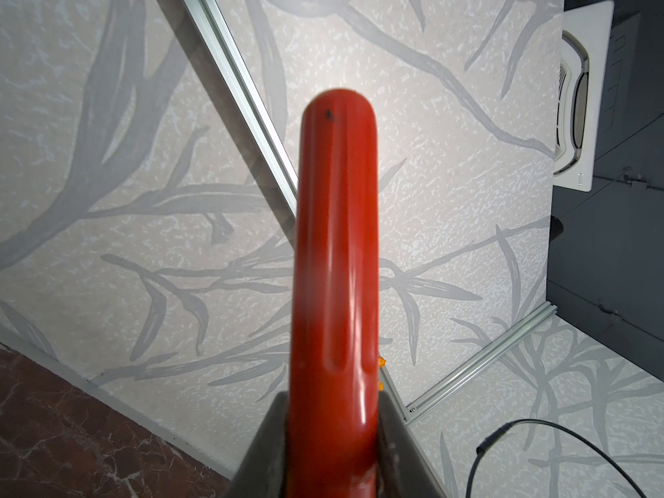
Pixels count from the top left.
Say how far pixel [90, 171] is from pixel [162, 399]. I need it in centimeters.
Roughly 37.2cm in a straight line.
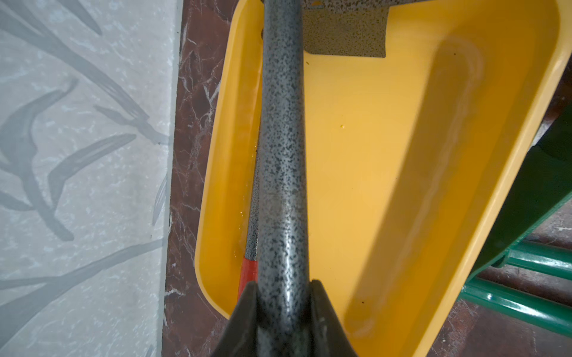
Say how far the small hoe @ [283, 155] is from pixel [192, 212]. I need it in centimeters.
Roughly 32.2cm in a straight line.
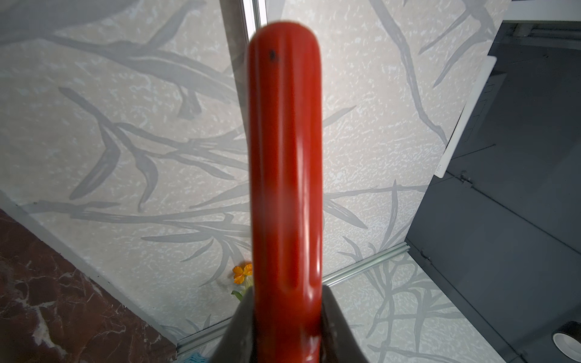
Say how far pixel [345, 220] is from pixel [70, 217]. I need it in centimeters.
Roughly 65.0cm in a straight line.
